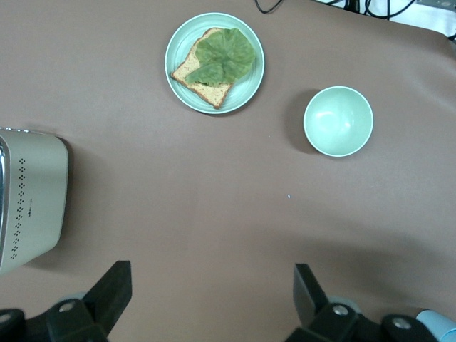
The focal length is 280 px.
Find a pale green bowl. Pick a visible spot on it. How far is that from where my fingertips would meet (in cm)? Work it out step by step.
Where the fingertips would meet: at (212, 278), depth ≈ 16.4 cm
Pale green bowl: at (338, 120), depth ≈ 57.0 cm
Ahead = object depth − fingertip depth = 57.0 − 16.4 = 40.6 cm
Right of the fingertips ≈ 23.3 cm
Down from the fingertips ≈ -17.3 cm
Distance = √(ahead² + right² + down²) = √(40.6² + 23.3² + (-17.3)²) = 49.9 cm
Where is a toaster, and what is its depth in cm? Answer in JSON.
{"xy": [28, 199], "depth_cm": 47.0}
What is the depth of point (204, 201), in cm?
59.3
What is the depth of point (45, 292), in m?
0.61
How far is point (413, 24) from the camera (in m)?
0.57
